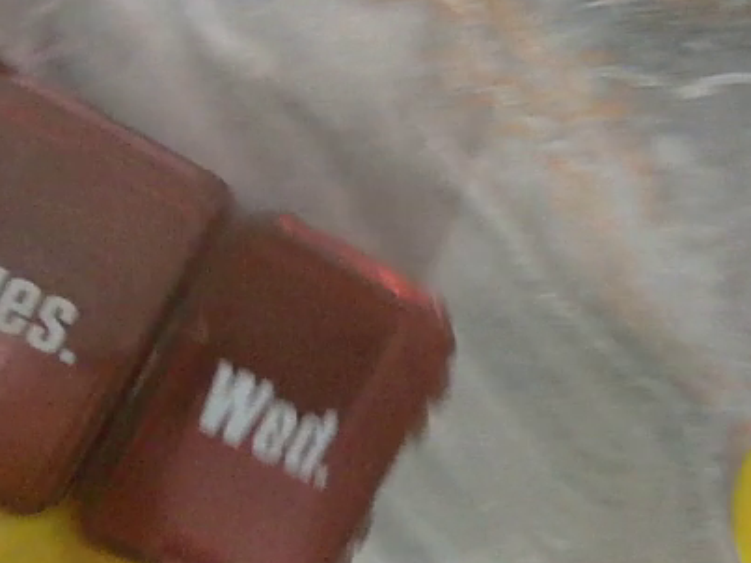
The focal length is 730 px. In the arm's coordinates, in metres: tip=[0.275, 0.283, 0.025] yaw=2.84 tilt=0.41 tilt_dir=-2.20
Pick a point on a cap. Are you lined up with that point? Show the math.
Cap: pixel (302, 362)
Going straight down, the gripper lands at: (430, 463)
Gap right in the image ≈ -0.016 m
Gap up in the image ≈ 0.021 m
Image right, in the arm's axes = (cos(yaw), sin(yaw)) = (cos(2.84), sin(2.84)) = (-0.955, 0.297)
Image up, in the arm's axes = (-sin(yaw), cos(yaw)) = (-0.297, -0.955)
Move = gap right · image right + gap up · image up = -0.016 · (-0.955, 0.297) + 0.021 · (-0.297, -0.955) = (0.009, -0.025) m
Target = tip + move = (0.275, 0.283) + (0.009, -0.025) = (0.284, 0.258) m
Length of the move = √(0.009² + (-0.025)²) = 0.027 m
Lined up (within 0.02 m)? 0.027 ≥ 0.02, so no
